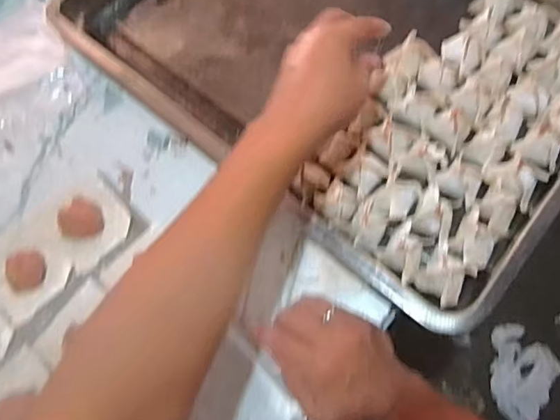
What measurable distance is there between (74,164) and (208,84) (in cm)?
16.6

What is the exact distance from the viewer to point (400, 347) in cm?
109.0

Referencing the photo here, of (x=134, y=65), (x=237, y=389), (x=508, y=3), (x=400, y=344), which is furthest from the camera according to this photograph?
(x=400, y=344)

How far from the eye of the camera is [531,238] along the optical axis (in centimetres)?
40.4

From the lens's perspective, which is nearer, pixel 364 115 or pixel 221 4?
pixel 364 115

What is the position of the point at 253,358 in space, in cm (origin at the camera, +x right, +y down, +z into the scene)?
(-2.0, 12.9, 46.1)

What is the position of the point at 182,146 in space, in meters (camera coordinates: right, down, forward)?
(-0.103, -0.070, 0.548)

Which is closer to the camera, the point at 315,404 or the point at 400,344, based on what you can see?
the point at 315,404

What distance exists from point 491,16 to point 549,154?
0.17 meters

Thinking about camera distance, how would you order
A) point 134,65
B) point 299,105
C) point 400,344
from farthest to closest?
1. point 400,344
2. point 134,65
3. point 299,105

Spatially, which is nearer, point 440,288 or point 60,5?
point 440,288

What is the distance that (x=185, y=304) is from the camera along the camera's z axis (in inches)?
11.80

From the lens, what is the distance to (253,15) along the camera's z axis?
1.929 feet

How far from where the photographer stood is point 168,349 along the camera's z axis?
292 mm

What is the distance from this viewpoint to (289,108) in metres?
0.34

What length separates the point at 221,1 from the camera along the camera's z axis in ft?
1.99

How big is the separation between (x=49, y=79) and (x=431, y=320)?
1.658 ft

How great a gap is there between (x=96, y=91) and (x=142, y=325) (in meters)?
0.39

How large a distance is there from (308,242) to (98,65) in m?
0.33

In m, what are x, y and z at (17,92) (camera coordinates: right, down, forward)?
(-0.300, -0.139, 0.605)

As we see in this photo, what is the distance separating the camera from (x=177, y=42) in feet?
1.95

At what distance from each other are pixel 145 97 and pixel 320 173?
0.23 metres

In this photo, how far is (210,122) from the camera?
553mm
